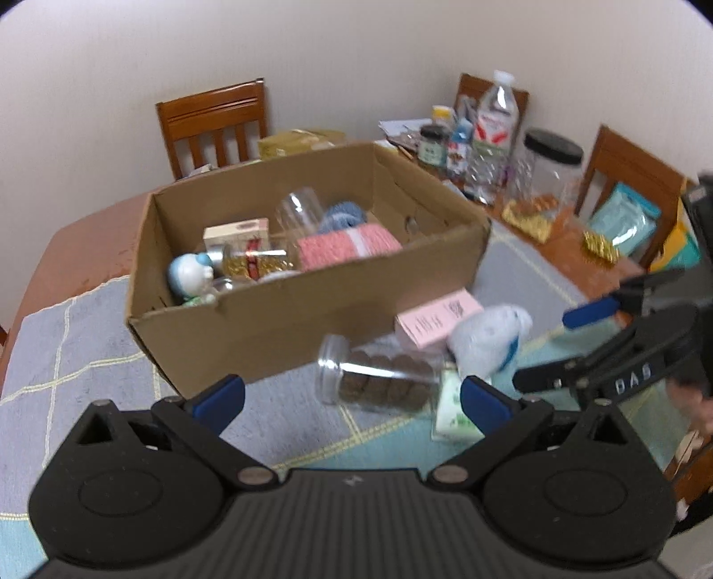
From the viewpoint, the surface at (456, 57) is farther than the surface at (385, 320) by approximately 88 cm.
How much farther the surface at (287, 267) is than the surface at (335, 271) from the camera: 13 cm.
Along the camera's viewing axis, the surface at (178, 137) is 93 cm out.
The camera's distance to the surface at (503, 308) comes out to 22 cm.
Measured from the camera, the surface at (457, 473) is 6 cm away.
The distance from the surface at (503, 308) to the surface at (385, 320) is 10 cm.
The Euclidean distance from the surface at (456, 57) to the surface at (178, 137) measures 124 cm.
